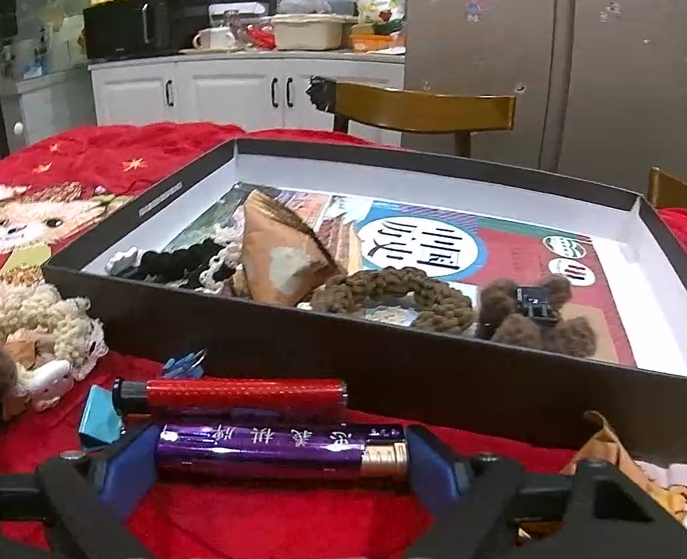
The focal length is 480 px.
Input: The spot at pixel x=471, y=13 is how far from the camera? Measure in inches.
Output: About 44.3 in
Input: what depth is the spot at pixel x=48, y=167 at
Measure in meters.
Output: About 0.466 m
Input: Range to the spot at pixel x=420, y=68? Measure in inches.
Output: About 48.6 in
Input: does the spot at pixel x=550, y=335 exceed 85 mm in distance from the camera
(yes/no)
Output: Yes
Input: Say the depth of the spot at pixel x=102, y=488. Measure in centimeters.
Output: About 9.0 cm
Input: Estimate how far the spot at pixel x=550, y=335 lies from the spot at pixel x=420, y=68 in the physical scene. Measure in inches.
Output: About 48.2 in
